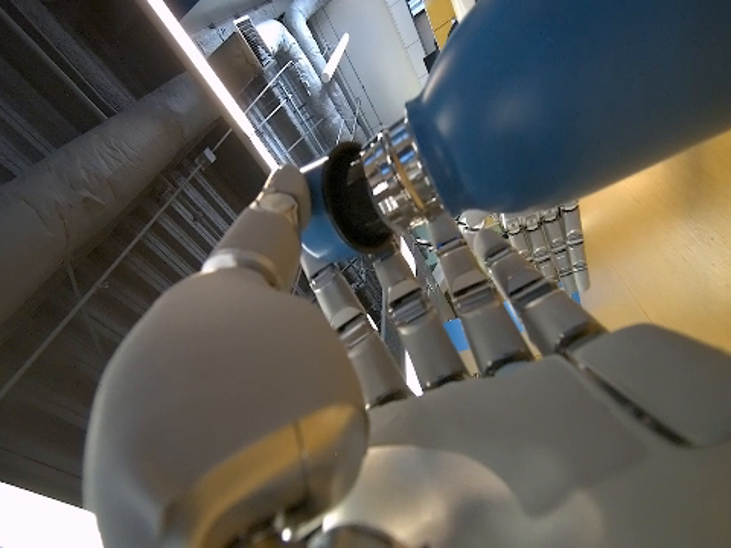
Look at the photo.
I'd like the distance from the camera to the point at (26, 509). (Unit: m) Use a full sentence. Along the camera's viewing axis, the point at (26, 509) is 1.03 meters out.
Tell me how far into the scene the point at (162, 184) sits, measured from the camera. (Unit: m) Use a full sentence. The camera's distance to the point at (162, 184) comes out to 3.23 meters.
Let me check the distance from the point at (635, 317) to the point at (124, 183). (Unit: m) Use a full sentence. The vector from the point at (635, 317) to the point at (124, 183) has a length of 2.47 meters.
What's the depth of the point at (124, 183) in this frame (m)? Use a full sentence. From the viewpoint of this photo, the point at (124, 183) is 2.03 meters away.
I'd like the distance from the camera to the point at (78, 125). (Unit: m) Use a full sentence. From the viewpoint of this photo, the point at (78, 125) is 2.72 meters away.
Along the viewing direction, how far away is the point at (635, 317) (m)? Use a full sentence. Along the camera's viewing axis, the point at (635, 317) is 0.70 meters out.
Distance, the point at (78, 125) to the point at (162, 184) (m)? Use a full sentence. The actual distance between the point at (78, 125) and the point at (162, 184) is close to 0.70 meters.
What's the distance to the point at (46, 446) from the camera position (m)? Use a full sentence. The camera's distance to the point at (46, 446) comes out to 2.03 meters.
